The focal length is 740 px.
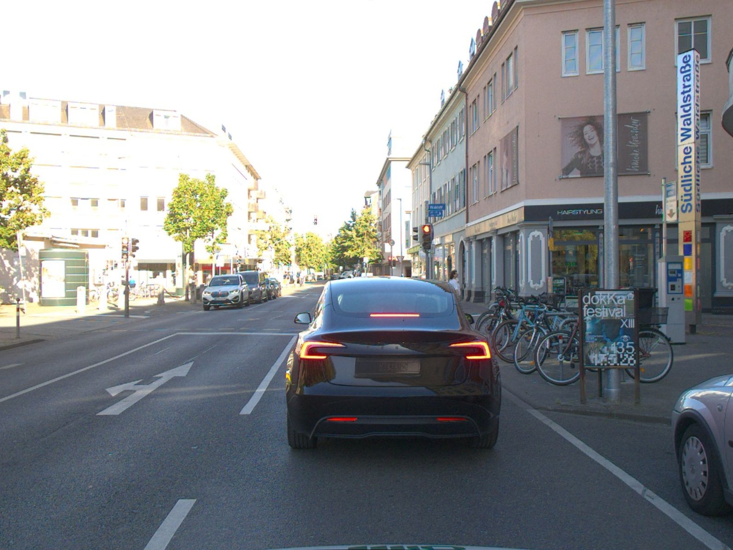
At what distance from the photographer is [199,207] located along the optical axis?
44993mm

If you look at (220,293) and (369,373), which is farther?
(220,293)

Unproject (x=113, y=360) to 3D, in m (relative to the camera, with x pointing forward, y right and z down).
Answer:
(13.66, -4.67, 1.51)

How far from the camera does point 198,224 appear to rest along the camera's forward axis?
44747 mm

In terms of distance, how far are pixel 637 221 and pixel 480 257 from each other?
1191 centimetres

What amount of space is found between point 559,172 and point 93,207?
2517 inches

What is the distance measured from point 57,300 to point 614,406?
33088 millimetres

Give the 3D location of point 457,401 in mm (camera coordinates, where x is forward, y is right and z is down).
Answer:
(5688, 700, 927)

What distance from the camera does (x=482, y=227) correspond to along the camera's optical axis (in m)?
35.3

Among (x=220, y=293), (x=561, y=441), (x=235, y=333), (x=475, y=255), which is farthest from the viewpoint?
(x=475, y=255)

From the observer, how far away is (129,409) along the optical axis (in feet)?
27.8

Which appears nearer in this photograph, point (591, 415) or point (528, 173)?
point (591, 415)

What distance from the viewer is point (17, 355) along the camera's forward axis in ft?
50.4

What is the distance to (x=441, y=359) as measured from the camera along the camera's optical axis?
19.1 ft

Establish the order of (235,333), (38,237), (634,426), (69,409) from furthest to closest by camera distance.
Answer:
(38,237)
(235,333)
(69,409)
(634,426)

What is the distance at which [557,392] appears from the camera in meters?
9.39

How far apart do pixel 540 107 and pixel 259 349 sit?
16732 mm

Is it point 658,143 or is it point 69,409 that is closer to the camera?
point 69,409

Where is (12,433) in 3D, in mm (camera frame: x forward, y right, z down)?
(7179, -3428, 1464)

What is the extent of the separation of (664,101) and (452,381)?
76.6 feet

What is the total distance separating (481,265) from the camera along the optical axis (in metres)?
37.4

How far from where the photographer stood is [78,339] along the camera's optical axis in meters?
19.1

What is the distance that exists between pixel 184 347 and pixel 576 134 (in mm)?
17142
